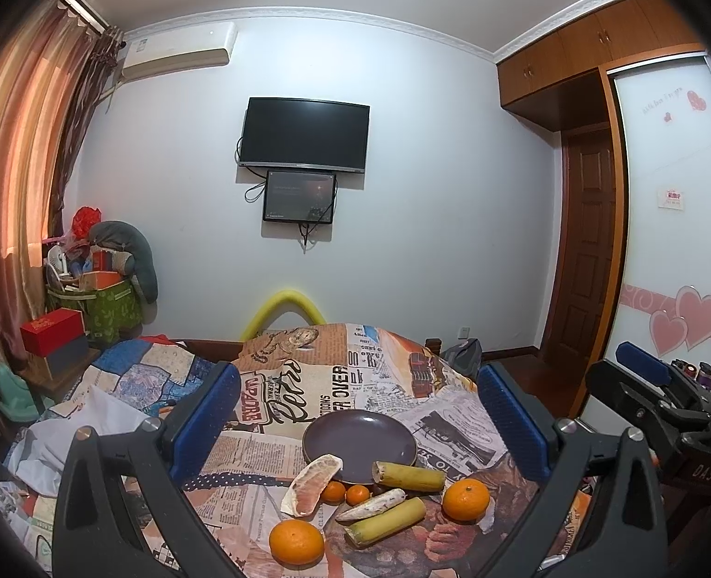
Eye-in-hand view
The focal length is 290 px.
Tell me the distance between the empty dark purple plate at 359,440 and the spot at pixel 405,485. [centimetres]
15.2 centimetres

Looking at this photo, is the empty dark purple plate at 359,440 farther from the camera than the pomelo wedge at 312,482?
yes

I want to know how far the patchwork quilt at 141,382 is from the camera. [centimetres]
73.6 centimetres

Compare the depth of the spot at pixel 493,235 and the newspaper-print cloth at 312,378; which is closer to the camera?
the newspaper-print cloth at 312,378

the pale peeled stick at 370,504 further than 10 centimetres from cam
yes

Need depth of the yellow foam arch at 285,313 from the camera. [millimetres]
1718 millimetres

